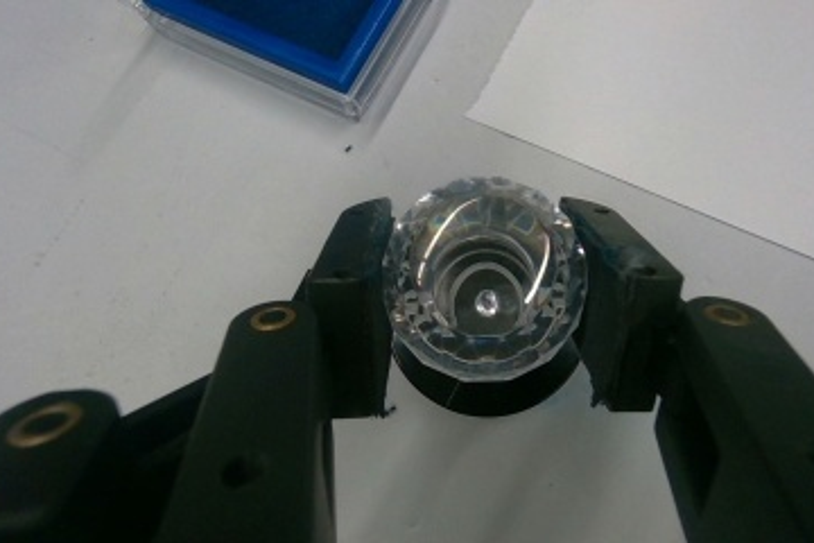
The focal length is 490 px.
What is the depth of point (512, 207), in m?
0.096
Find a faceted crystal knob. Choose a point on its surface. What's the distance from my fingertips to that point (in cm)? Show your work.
Where the fingertips would meet: at (472, 250), depth ~ 10.8 cm
Faceted crystal knob: at (485, 265), depth ~ 9.4 cm
Ahead = object depth - fingertip depth = 9.4 - 10.8 = -1.4 cm
Right of the fingertips ~ 0.2 cm
Down from the fingertips ~ 0.3 cm
Distance = sqrt(ahead**2 + right**2 + down**2) = sqrt((-1.4)**2 + 0.2**2 + 0.3**2) = 1.4 cm
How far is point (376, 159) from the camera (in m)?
0.161
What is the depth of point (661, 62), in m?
0.159
